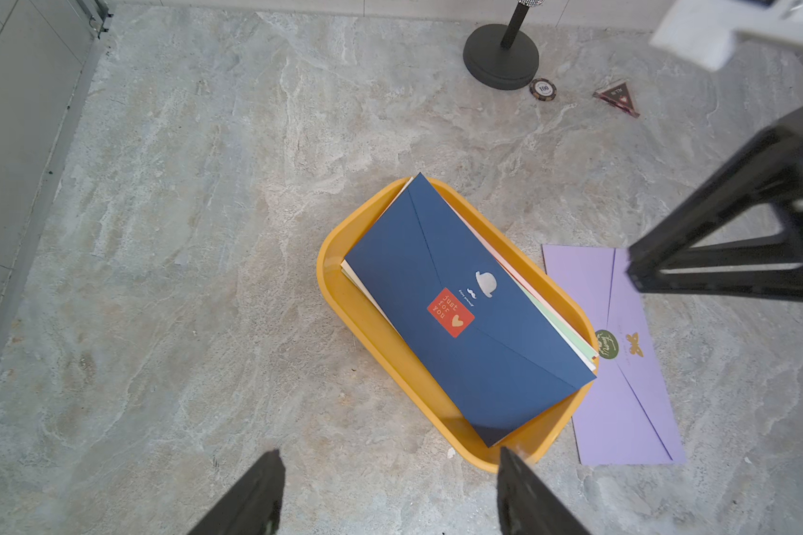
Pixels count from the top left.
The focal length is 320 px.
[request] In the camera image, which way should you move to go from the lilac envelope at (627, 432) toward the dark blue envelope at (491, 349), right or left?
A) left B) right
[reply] A) left
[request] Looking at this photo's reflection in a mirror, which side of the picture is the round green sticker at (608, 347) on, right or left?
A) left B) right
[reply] A) left
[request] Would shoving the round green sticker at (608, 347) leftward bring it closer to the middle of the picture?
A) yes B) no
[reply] A) yes
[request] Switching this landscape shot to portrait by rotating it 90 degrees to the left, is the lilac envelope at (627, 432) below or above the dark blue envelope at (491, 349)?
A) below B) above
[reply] B) above
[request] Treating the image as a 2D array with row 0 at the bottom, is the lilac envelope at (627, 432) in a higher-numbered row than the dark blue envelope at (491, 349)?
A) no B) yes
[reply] A) no
